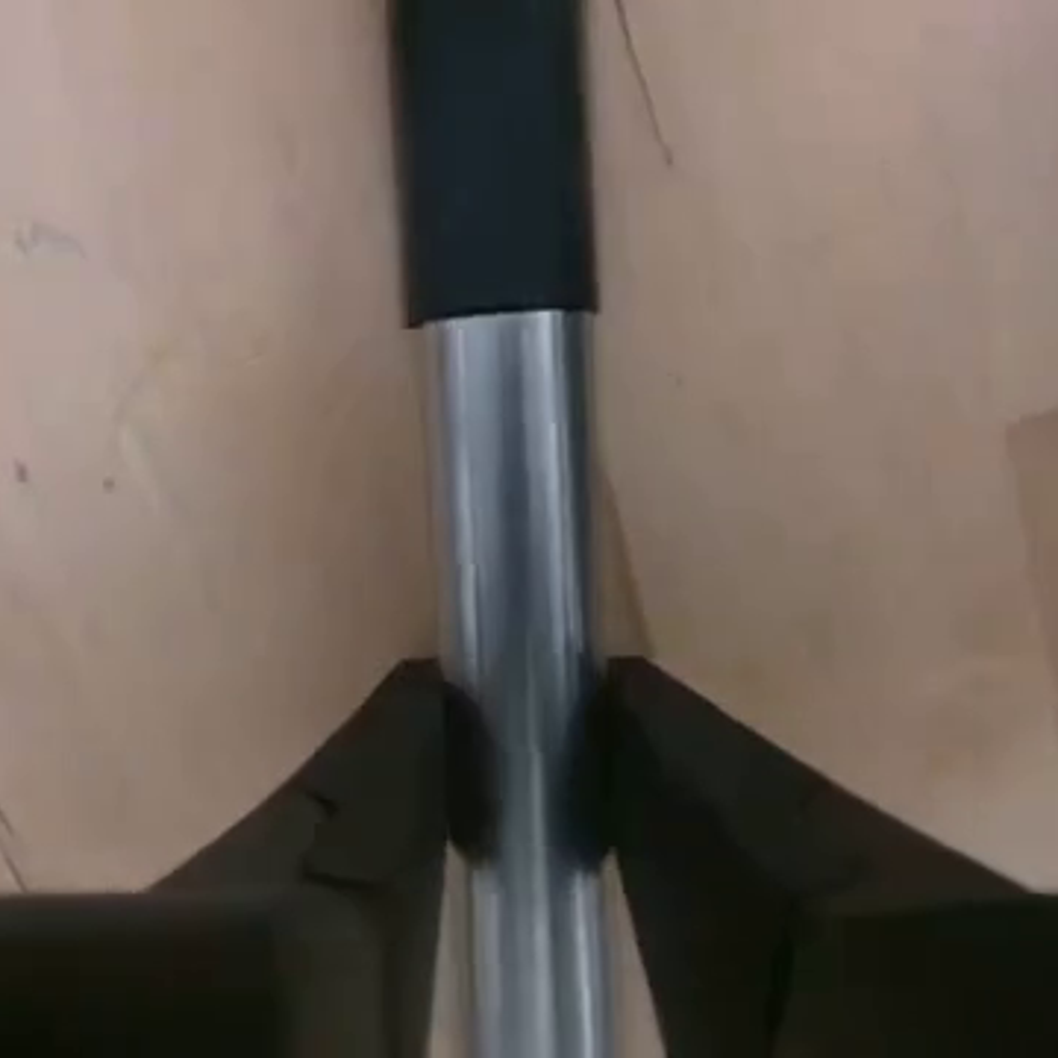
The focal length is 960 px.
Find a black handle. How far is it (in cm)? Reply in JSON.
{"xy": [492, 148], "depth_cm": 8.5}
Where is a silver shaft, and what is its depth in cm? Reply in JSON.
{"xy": [509, 530], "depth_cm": 8.9}
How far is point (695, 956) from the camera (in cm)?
7.7
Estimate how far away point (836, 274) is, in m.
0.094
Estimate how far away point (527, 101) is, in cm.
8.4
